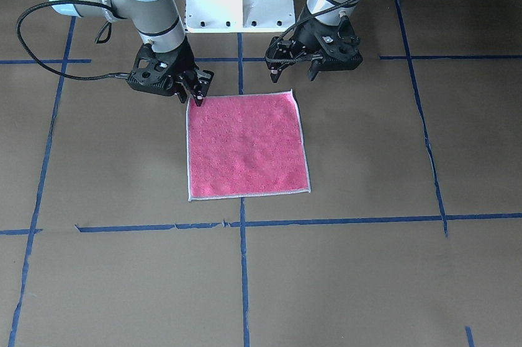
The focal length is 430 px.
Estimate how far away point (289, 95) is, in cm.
95.4
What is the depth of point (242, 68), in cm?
98.2
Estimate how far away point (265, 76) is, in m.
0.977
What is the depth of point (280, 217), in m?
0.845
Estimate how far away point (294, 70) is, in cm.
99.1
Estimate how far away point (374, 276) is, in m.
0.807
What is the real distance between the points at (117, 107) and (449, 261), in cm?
75.0
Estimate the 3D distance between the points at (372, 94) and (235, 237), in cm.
45.1
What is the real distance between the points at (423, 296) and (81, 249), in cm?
64.5
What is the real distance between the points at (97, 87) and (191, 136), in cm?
24.8
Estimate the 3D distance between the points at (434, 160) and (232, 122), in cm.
44.0
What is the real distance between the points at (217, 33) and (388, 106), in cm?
43.7
